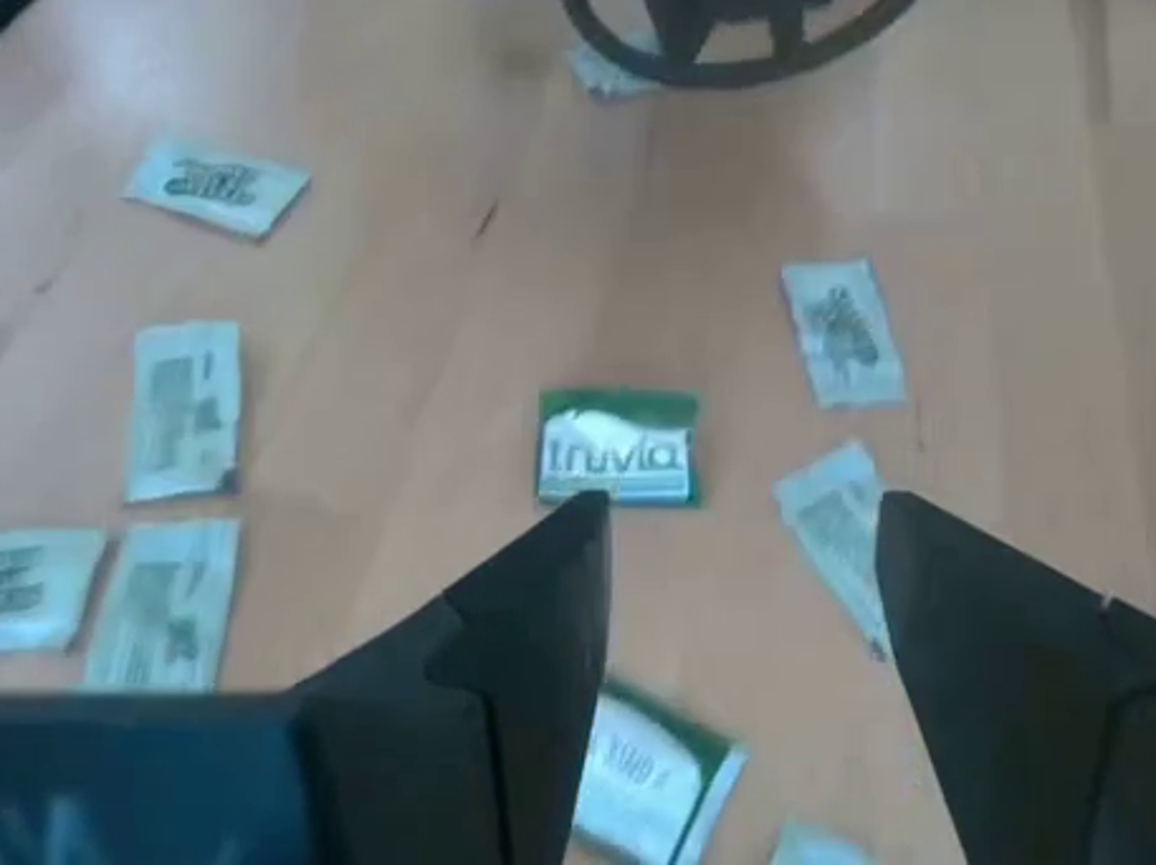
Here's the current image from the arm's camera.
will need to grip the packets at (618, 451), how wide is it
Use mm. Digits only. 49
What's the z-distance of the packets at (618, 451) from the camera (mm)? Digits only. 258
